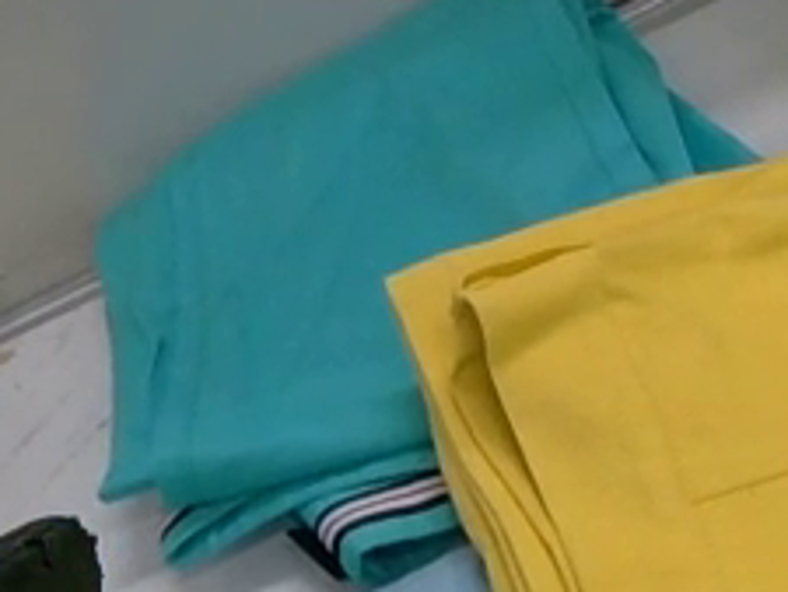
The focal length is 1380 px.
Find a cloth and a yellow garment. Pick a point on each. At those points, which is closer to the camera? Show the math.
Cloth: pixel (509, 103), depth ~ 58.0 cm
Yellow garment: pixel (709, 394), depth ~ 42.7 cm
Depths: 42.7 < 58.0
Answer: yellow garment
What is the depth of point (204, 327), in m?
0.56
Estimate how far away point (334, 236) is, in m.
0.57
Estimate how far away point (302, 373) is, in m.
0.53
